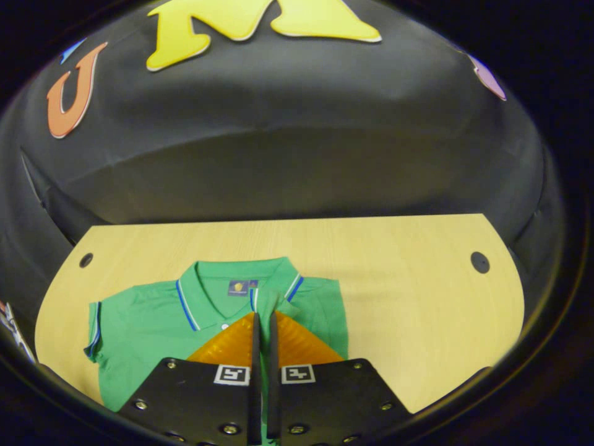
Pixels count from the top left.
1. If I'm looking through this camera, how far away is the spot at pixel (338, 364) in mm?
65
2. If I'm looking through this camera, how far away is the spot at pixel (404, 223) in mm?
349
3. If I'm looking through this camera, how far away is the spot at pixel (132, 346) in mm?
143
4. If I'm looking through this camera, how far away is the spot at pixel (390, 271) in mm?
265
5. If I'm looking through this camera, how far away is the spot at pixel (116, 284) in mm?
230
